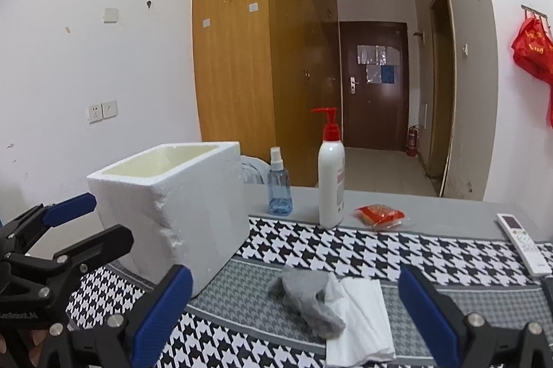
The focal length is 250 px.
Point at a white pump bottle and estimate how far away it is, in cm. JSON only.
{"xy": [331, 183], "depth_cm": 39.1}
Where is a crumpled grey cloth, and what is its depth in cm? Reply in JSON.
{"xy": [309, 295], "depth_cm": 22.5}
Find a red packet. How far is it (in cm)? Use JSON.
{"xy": [380, 216], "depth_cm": 40.8}
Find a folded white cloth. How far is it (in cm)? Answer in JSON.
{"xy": [359, 319], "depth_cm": 22.9}
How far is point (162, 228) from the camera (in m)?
0.237
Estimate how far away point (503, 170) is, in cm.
99.3
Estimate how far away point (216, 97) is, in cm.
151.3
